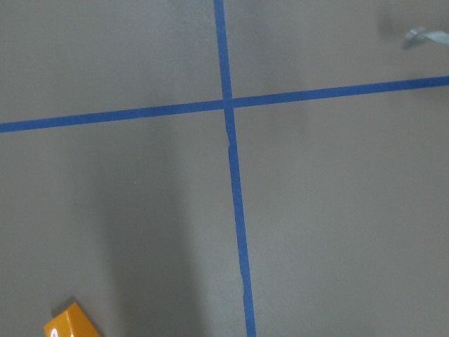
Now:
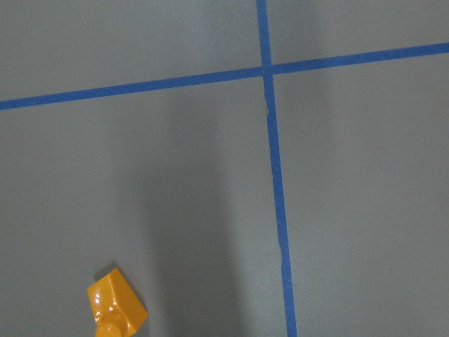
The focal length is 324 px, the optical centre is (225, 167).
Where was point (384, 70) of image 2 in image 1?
[338, 106]
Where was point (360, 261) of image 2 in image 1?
[318, 288]
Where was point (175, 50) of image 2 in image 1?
[136, 81]
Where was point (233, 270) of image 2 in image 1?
[195, 301]
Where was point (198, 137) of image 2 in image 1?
[160, 168]
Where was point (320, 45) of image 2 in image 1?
[279, 81]
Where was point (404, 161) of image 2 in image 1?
[357, 192]
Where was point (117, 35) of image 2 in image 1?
[76, 64]
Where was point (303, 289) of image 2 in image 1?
[264, 317]
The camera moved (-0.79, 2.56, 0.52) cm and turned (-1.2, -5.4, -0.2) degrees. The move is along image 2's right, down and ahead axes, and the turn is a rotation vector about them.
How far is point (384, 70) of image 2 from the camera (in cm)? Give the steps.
Match in image 1: (338, 106)
Lens distortion: small
Without the rotation = (338, 106) rotated by (1.2, 5.4, 0.2) degrees = (374, 97)
Shift in y = 97 - 70 = 27 px
Pixels from centre = 97 - 167 = -70 px
Depth = (focal length · move down - pixels from centre · move ahead) / shift = (324 · 2.56 - (-70) · 0.52) / 27 = (829.44 - (-36.4)) / 27 = 865.84 / 27 = 32.1 cm
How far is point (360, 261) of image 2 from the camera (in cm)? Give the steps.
Match in image 1: (318, 288)
Lens distortion: small
Without the rotation = (318, 288) rotated by (1.2, 5.4, 0.2) degrees = (351, 284)
Shift in y = 284 - 261 = 23 px
Pixels from centre = 284 - 167 = 117 px
Depth = (focal length · move down - pixels from centre · move ahead) / shift = (324 · 2.56 - 117 · 0.52) / 23 = (829.44 - 60.84) / 23 = 768.6 / 23 = 33.4 cm
